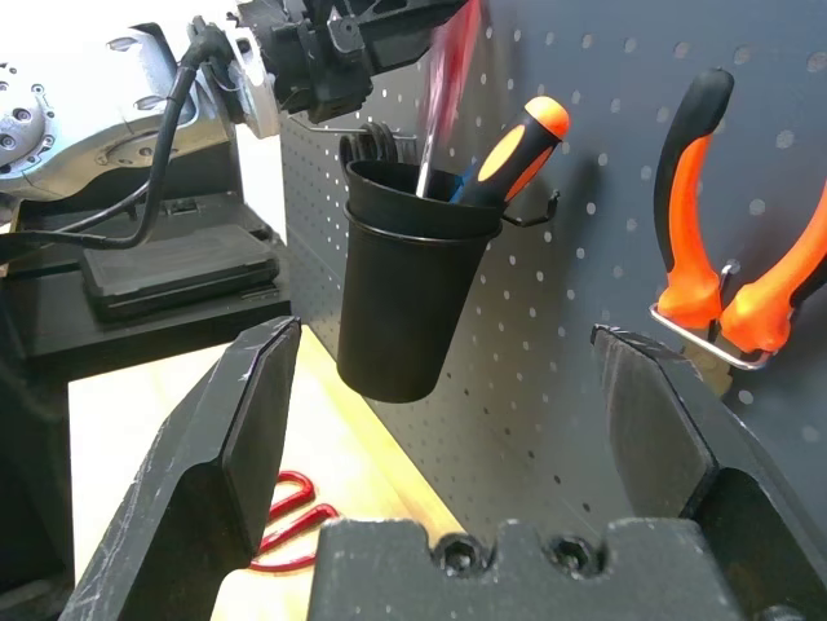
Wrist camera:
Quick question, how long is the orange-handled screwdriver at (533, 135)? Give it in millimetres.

55

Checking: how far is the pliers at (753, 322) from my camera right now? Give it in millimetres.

173

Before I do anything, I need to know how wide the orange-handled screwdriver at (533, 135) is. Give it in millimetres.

23

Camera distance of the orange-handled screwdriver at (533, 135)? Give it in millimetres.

226

